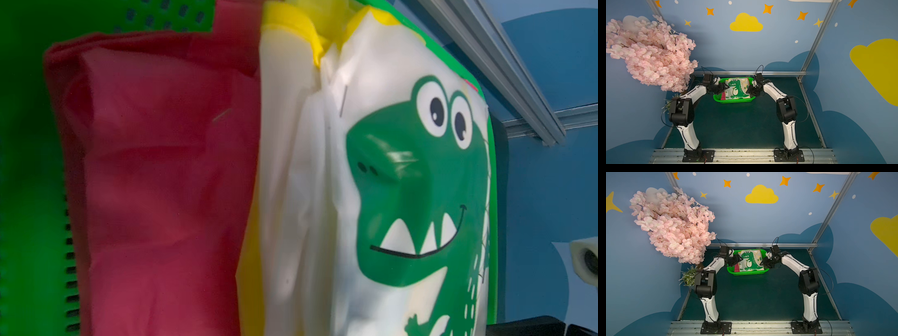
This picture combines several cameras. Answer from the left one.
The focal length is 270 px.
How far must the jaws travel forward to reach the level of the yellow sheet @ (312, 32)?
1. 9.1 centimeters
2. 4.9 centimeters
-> 2
